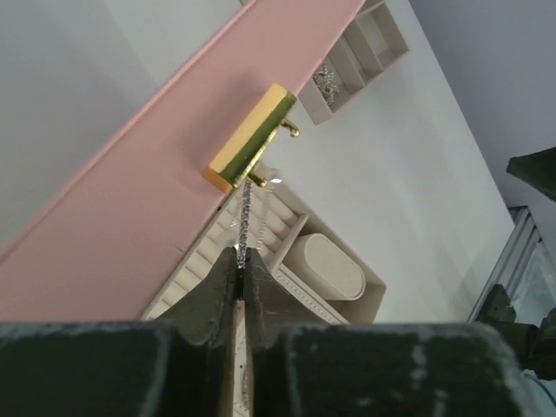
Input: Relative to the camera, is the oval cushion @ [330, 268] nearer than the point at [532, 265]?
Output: yes
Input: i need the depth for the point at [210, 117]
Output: approx. 118mm
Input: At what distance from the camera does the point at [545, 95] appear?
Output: approx. 658mm
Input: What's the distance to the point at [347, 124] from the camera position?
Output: approx. 489mm
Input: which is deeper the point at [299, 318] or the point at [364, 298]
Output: the point at [364, 298]
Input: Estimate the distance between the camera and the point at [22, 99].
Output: approx. 265mm
